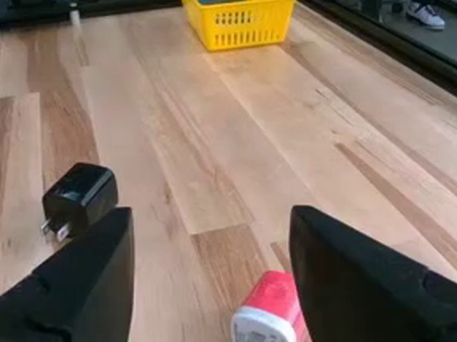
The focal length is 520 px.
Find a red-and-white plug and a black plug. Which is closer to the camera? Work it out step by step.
Red-and-white plug: at (266, 326), depth ~ 22.1 cm
Black plug: at (78, 199), depth ~ 30.9 cm
Comparison: 22.1 < 30.9
Closer: red-and-white plug
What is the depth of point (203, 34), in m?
0.60
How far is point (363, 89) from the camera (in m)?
0.49
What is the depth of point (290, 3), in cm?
58.9
